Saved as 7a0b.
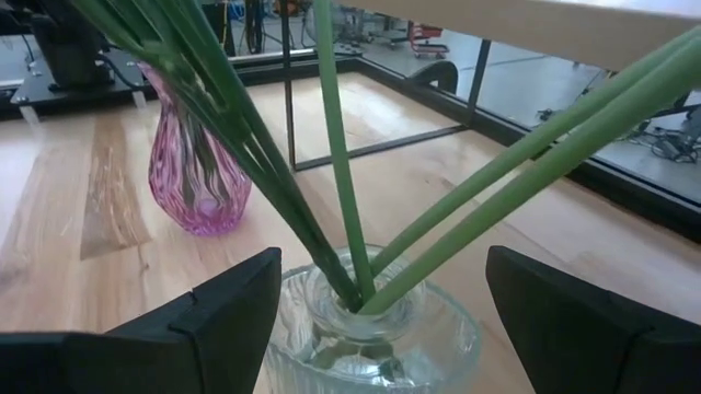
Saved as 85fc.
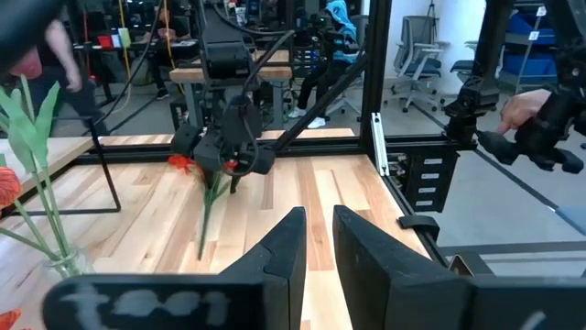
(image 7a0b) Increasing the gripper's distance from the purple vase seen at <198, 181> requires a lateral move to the right.
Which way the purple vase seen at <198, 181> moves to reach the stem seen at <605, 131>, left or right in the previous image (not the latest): right.
